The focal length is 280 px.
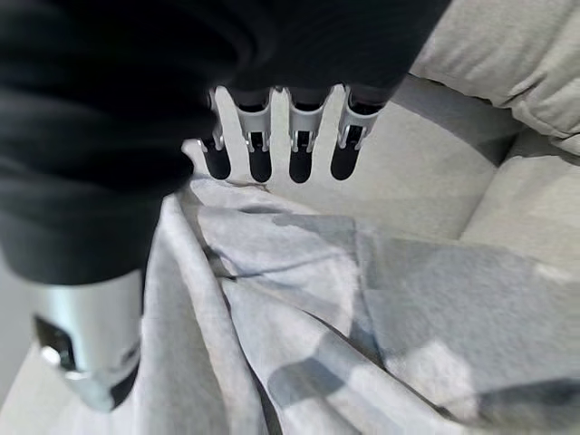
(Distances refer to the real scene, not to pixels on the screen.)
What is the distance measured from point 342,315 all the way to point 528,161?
291 millimetres

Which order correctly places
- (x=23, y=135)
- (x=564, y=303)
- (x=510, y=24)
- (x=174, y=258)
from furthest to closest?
1. (x=510, y=24)
2. (x=174, y=258)
3. (x=564, y=303)
4. (x=23, y=135)

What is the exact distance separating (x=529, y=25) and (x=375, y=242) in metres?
0.242

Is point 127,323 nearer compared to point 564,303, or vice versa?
point 127,323

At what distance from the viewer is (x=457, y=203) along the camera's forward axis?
1.069 ft

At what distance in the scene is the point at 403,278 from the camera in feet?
0.505

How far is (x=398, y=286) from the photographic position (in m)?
0.152

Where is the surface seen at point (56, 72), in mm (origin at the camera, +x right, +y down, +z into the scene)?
(-31, -22, 40)

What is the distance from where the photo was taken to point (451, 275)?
150 millimetres

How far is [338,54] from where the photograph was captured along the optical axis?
6.9 centimetres

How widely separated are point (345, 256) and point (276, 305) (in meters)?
0.049

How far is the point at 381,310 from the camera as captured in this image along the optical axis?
14.8 cm

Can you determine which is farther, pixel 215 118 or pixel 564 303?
pixel 564 303

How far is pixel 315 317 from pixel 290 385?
0.039 metres

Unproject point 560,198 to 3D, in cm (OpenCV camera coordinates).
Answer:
(25.1, -2.9, 25.1)

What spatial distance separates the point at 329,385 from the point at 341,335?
26 mm

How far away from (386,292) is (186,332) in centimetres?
11.1

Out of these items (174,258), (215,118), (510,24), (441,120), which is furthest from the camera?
(441,120)

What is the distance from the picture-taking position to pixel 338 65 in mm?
72

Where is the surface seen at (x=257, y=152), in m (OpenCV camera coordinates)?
(-0.010, -0.044, 0.160)

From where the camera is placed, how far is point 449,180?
1.056 ft

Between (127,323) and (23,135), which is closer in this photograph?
(23,135)

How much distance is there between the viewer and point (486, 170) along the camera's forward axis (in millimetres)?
325
